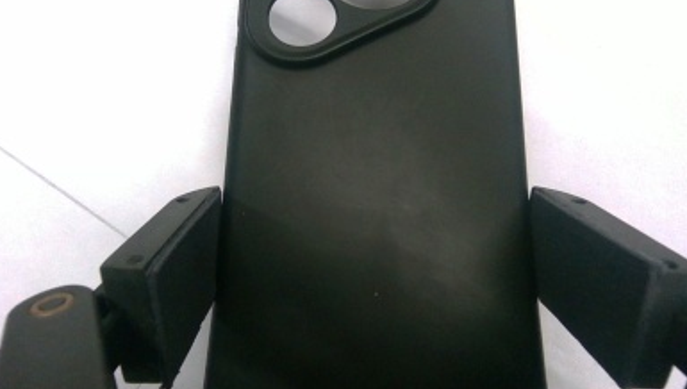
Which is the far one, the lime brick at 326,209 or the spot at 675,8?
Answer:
I can't tell, because I don't see any lime brick.
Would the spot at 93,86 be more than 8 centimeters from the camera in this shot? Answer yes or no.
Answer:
yes
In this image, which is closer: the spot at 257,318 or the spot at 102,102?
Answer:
That would be the spot at 257,318.
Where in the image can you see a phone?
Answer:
373,209
